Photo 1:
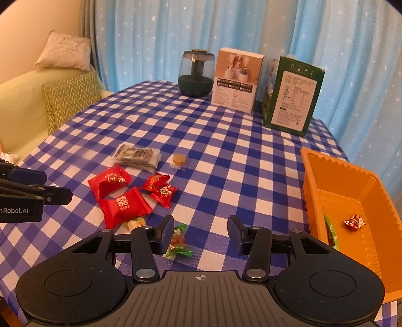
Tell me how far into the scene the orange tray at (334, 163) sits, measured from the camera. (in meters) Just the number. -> 0.285
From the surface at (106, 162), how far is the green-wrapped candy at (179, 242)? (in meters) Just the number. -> 0.211
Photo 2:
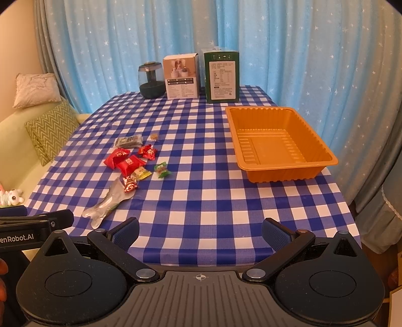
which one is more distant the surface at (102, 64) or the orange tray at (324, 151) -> surface at (102, 64)
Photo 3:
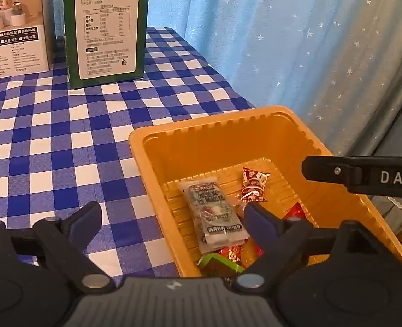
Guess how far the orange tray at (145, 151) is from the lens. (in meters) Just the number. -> 0.235
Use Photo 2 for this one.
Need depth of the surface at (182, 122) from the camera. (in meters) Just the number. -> 0.587
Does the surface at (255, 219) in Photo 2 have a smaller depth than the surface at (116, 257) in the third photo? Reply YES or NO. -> NO.
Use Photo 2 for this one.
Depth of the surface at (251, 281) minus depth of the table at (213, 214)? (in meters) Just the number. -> -0.272
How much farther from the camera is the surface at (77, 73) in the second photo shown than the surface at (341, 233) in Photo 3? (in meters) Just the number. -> 1.034
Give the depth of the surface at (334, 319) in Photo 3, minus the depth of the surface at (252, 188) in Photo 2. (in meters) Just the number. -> -0.318
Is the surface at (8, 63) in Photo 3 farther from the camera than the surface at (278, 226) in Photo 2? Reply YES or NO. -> YES.
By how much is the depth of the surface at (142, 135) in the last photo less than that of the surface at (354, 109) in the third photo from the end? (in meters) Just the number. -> 0.315
